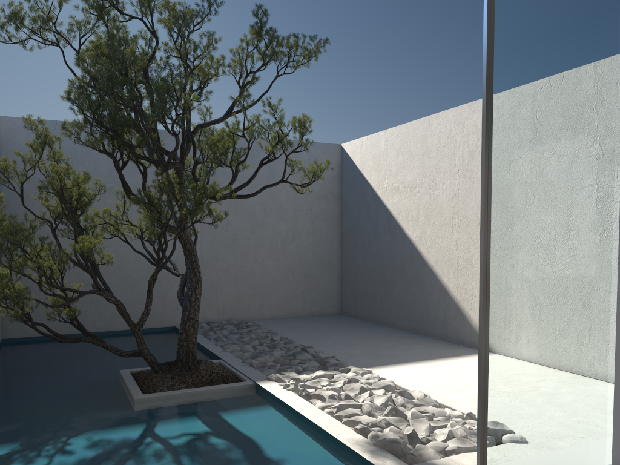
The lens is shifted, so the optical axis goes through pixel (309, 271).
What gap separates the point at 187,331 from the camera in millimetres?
4653

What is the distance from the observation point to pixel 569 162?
255 cm

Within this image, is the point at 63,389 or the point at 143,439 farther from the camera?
the point at 63,389

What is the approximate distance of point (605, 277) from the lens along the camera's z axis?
2711 millimetres

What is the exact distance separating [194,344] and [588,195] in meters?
3.33

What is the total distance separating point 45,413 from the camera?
398 centimetres

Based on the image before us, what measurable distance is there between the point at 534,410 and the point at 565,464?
0.38 m

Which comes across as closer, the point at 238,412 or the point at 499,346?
the point at 499,346

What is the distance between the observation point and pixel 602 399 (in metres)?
2.75

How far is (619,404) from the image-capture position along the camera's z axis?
2.74 metres

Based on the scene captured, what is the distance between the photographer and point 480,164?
588 cm

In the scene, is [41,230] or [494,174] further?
[41,230]

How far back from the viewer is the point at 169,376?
4584 millimetres

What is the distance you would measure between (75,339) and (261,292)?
3900 millimetres

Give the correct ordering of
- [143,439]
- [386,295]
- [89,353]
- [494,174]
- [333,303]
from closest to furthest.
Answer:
1. [494,174]
2. [143,439]
3. [89,353]
4. [386,295]
5. [333,303]

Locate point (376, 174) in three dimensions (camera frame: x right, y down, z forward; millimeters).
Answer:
(964, -1393, 7718)

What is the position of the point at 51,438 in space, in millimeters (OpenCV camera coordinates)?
(-1683, 1084, 3482)

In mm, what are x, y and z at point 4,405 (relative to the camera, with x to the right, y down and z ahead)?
(-2371, 1045, 4157)

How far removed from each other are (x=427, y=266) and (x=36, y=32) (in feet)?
15.8

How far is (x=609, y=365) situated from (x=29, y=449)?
337 centimetres

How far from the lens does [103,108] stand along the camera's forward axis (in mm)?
3773

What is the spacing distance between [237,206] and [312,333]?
2.30 m

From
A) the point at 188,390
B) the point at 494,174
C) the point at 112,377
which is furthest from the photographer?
the point at 112,377
